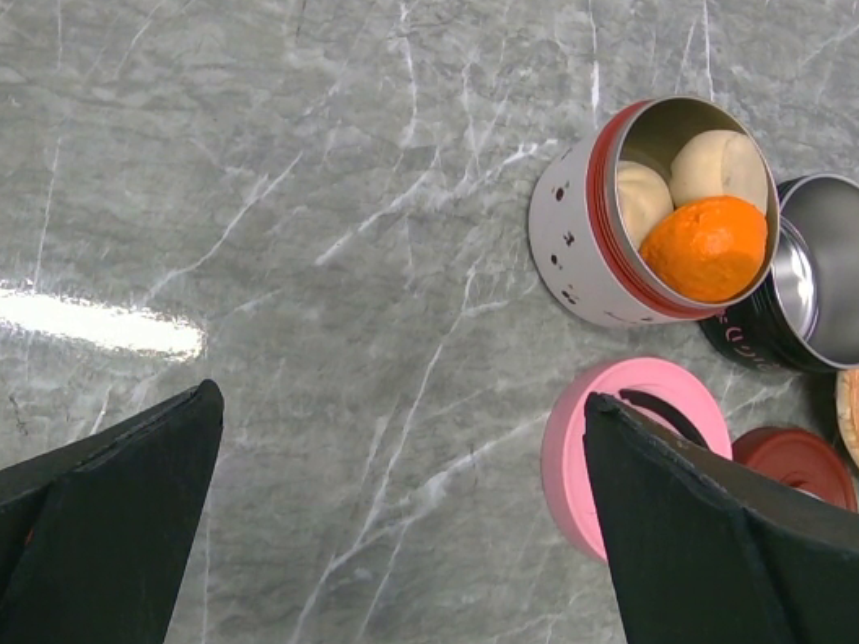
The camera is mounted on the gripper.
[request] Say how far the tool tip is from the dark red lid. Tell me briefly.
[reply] Distance from the claw tips to the dark red lid is estimated at 36.3 centimetres.
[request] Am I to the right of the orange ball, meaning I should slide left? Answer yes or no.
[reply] no
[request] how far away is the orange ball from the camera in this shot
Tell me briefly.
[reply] The range from the camera to the orange ball is 29.7 centimetres.
